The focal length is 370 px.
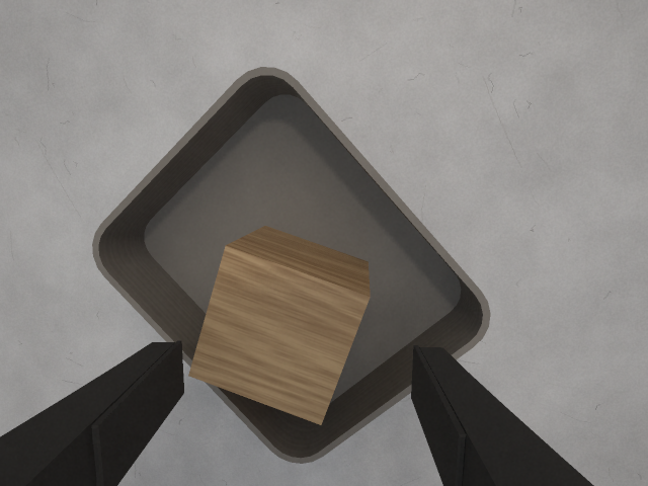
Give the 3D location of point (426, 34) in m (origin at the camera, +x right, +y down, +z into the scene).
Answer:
(0.038, -0.078, 0.138)

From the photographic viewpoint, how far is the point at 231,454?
18.0 centimetres

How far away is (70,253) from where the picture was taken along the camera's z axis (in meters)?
0.170

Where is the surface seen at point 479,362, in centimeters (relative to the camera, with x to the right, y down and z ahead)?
(6.7, 5.1, 15.8)

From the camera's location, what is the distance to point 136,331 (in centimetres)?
17.3

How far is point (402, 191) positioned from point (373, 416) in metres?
0.086

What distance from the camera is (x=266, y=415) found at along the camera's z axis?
0.149 m

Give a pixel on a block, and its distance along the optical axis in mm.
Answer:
(281, 321), 112 mm

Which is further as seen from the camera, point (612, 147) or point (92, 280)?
point (92, 280)

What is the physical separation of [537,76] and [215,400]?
7.59 inches

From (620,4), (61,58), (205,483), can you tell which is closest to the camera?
(620,4)

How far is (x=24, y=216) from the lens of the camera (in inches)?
6.64

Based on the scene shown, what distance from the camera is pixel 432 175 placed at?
0.147 m

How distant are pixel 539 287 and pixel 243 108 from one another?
136mm

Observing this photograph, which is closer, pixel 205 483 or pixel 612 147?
pixel 612 147

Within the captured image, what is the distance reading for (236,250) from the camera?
0.360ft

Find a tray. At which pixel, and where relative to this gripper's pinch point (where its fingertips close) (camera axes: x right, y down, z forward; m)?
[305,197], offset (0.000, -0.056, 0.042)

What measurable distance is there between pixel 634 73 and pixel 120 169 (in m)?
0.204

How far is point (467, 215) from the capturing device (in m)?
0.148
